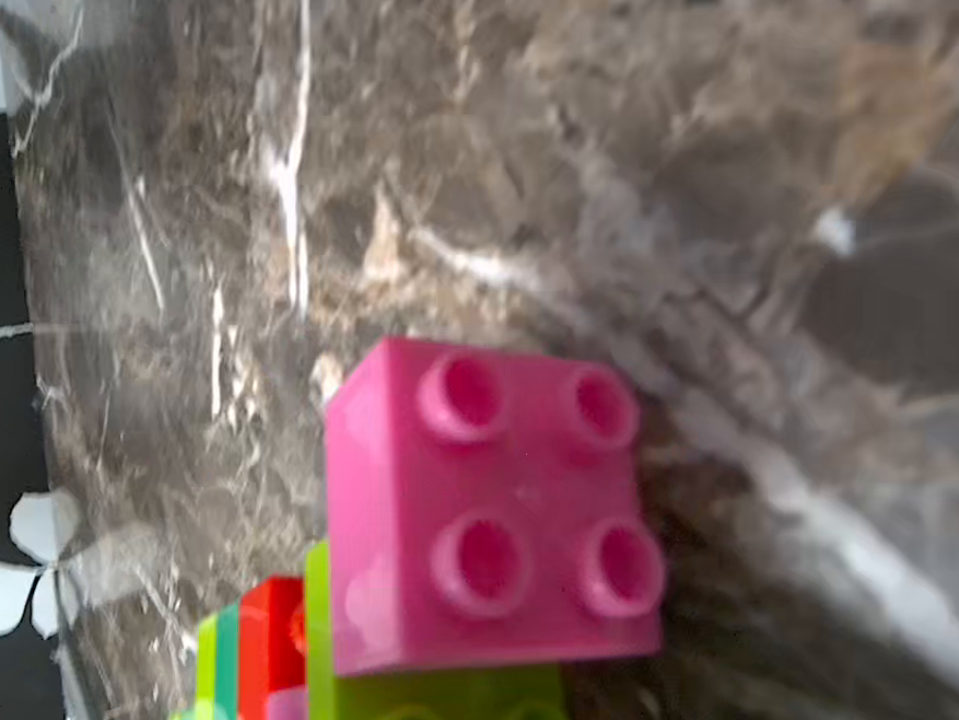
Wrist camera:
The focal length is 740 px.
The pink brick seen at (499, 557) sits 7.3 cm from the camera.
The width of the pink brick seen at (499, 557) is 3.5 cm.
